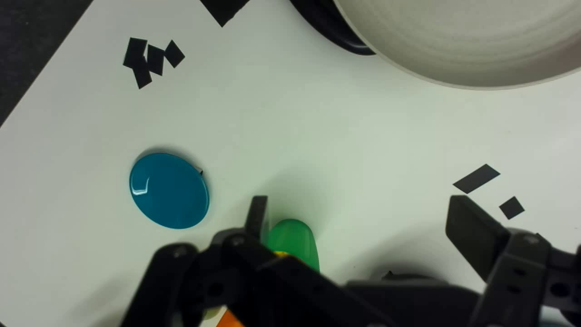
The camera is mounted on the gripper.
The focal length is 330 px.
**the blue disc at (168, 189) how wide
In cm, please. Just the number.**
9.7

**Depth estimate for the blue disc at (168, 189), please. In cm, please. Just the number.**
38.5

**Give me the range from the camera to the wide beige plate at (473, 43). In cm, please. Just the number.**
26.2

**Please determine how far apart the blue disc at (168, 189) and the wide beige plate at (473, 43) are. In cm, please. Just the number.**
33.4

